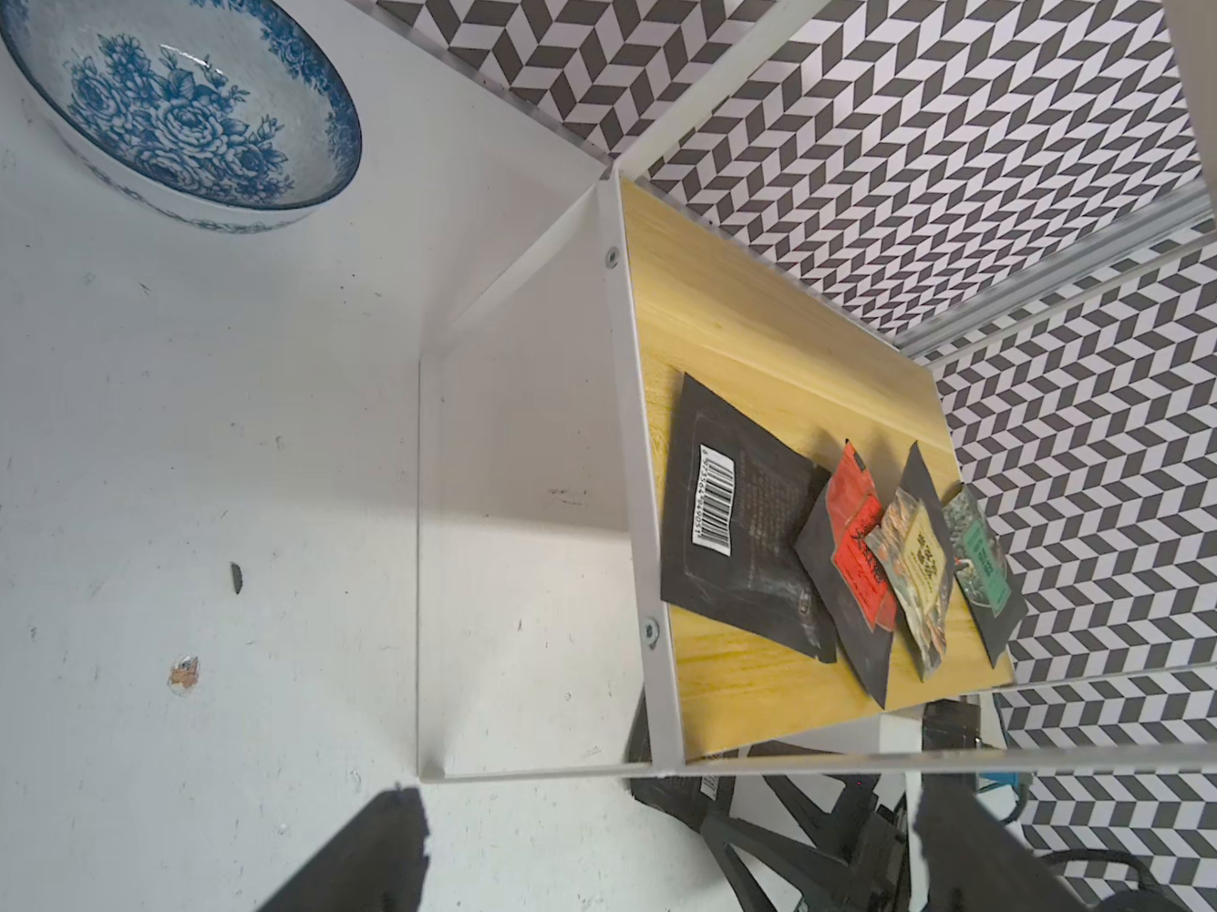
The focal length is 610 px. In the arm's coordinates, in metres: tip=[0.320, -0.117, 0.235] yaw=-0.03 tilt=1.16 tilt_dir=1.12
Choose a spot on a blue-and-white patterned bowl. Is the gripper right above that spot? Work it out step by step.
Blue-and-white patterned bowl: pixel (188, 86)
Where the gripper would land: (246, 808)
Gap right in the picture ≈ -0.110 m
Gap up in the picture ≈ 0.267 m
Picture right, in the arm's axes = (cos(yaw), sin(yaw)) = (cos(-0.03), sin(-0.03)) = (1.000, -0.030)
Picture up, in the arm's axes = (-sin(yaw), cos(yaw)) = (0.030, 1.000)
Move = gap right * picture right + gap up * picture up = -0.110 * (1.000, -0.030) + 0.267 * (0.030, 1.000) = (-0.102, 0.270) m
Target = tip + move = (0.320, -0.117) + (-0.102, 0.270) = (0.218, 0.153) m
Length of the move = sqrt((-0.102)^2 + 0.270^2) = 0.289 m
Lined up (within 0.02 m)? 0.289 >= 0.02, so no
